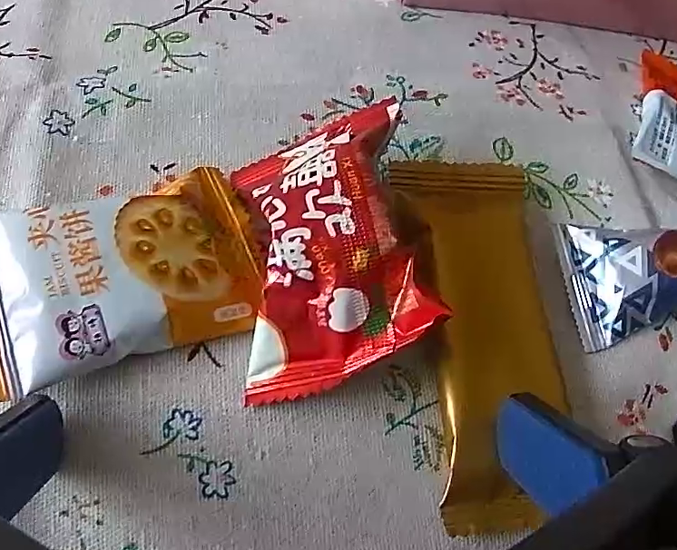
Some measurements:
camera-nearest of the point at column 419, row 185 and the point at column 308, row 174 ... the point at column 308, row 174
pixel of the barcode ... barcode not found
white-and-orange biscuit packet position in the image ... column 102, row 291
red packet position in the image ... column 329, row 256
